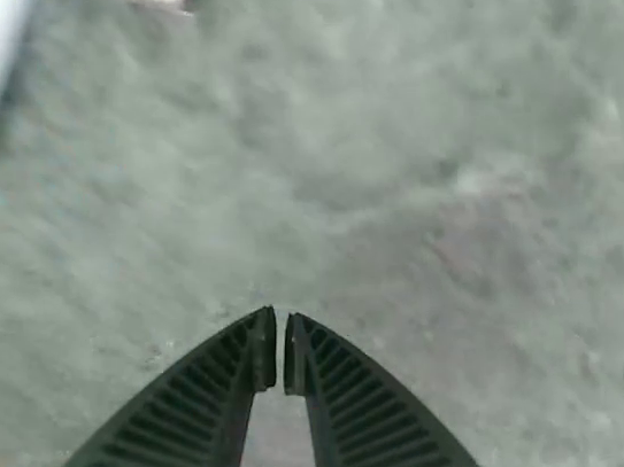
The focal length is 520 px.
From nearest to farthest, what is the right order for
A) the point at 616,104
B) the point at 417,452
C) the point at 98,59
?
the point at 417,452, the point at 98,59, the point at 616,104

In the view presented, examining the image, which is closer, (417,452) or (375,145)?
(417,452)

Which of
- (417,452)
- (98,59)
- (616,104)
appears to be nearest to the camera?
(417,452)

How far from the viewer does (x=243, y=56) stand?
0.154 metres

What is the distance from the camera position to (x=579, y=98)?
0.564ft

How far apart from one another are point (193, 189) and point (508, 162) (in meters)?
0.103

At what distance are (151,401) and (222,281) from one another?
7.3 centimetres

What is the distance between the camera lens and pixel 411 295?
17.7 cm

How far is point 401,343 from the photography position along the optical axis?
0.180m

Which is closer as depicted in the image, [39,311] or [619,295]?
[39,311]

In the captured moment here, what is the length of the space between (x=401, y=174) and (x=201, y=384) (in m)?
0.096

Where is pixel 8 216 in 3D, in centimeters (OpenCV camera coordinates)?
(-8.9, -0.5, 15.5)

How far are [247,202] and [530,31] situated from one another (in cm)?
10.4

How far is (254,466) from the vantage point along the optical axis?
0.596 ft

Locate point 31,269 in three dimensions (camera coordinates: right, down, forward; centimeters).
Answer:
(-8.5, 1.1, 15.9)

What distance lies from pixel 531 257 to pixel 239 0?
5.00 inches

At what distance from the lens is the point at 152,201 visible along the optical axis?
159mm

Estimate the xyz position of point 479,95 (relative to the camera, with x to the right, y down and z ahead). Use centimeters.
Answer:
(5.4, -4.4, 16.7)

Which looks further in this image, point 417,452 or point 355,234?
point 355,234

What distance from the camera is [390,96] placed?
16.3 cm

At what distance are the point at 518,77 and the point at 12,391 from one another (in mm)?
191

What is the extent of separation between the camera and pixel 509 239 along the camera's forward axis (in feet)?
0.585

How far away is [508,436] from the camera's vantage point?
0.640 feet
